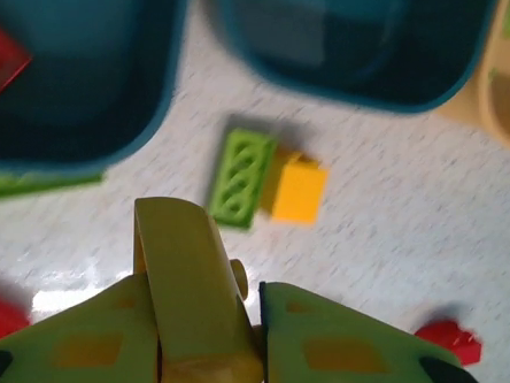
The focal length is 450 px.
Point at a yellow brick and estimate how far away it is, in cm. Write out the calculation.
Position in the image: (185, 278)
Opposite edges: (155, 313), (243, 300)
Apparent span = sqrt((243 - 155)^2 + (313 - 300)^2) = 89 px
Physical span ≈ 1.5 cm
Distance = focal length * physical span / apparent span = 450 * 1.5 / 89 = 7.6 cm
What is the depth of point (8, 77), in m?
0.222
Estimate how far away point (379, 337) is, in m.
0.067
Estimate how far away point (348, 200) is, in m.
0.327
